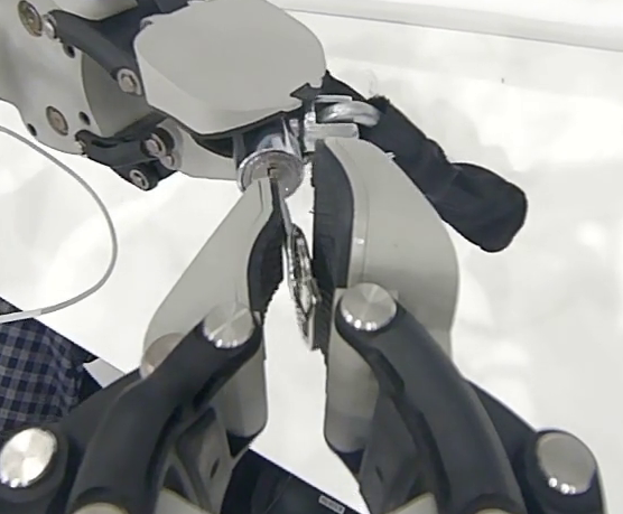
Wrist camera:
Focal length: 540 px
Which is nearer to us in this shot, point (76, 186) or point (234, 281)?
point (234, 281)
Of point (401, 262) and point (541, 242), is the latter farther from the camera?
yep
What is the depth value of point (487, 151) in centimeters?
37.3
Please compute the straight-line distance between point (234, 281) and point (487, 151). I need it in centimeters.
31.4
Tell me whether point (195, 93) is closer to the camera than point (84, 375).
yep
